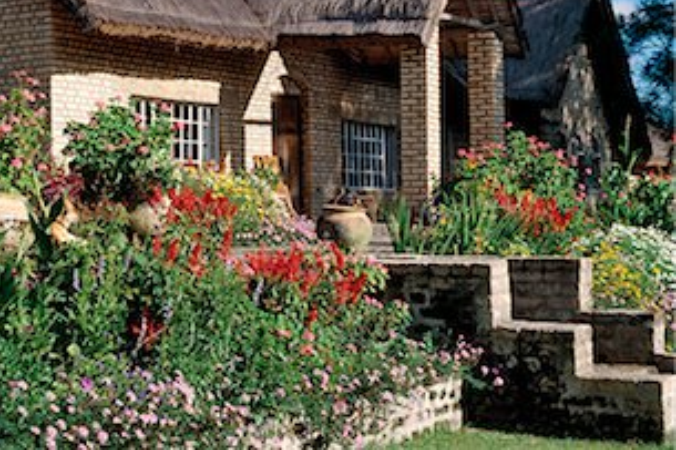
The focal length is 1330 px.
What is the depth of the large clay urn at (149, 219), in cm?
999.2
